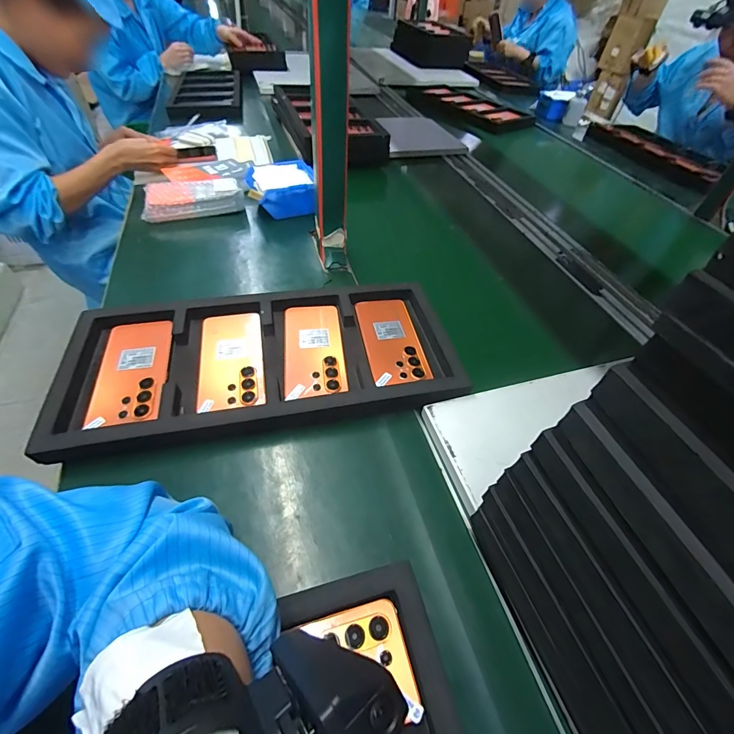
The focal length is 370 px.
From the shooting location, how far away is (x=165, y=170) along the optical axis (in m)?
0.831

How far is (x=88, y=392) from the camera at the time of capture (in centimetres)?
43.0

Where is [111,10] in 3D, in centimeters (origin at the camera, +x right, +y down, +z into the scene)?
(-51.9, -72.4, 75.2)

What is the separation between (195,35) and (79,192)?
126.1 centimetres

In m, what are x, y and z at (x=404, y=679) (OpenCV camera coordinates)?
(0.028, 0.237, 0.281)

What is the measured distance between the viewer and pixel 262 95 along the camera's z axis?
1372 mm

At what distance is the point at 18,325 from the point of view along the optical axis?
1530mm

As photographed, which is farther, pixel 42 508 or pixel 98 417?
pixel 98 417

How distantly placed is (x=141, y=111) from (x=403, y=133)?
115.6 centimetres

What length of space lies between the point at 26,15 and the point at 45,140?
19.9 centimetres

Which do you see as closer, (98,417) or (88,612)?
(88,612)

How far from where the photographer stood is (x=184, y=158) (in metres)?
0.892

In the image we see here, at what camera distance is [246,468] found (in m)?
0.400

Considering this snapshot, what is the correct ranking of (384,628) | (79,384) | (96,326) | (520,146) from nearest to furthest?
(384,628) < (79,384) < (96,326) < (520,146)

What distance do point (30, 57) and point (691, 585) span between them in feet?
4.022

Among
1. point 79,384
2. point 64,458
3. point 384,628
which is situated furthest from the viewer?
point 79,384

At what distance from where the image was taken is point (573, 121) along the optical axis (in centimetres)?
138.2

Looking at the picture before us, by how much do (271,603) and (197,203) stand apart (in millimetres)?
736

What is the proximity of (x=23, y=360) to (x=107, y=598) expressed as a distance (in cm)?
174.3

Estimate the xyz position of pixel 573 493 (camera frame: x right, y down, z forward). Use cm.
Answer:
(13.3, 8.2, 24.0)

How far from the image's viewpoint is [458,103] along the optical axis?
1.459 meters

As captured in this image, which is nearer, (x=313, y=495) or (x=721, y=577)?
(x=721, y=577)

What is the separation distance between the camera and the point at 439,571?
0.351 m
